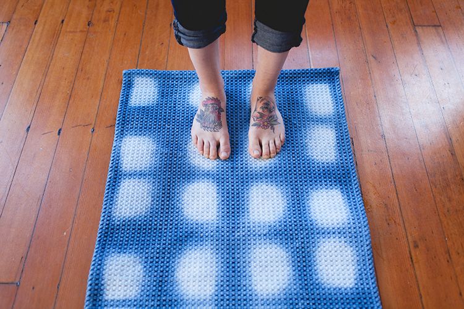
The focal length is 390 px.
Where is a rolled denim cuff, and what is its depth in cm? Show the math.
Pixel: (198, 34)
Edge pixels: (175, 37), (225, 31)
Span in the image = √((225 - 175)² + (37 - 31)²) = 50 px
True span ≈ 12.5 cm
Depth = focal length · true span / span in the image = 390 · 12.5 / 50 = 97.5 cm
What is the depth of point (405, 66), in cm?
140.1
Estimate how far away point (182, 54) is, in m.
1.416
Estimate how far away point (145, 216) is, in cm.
113.3
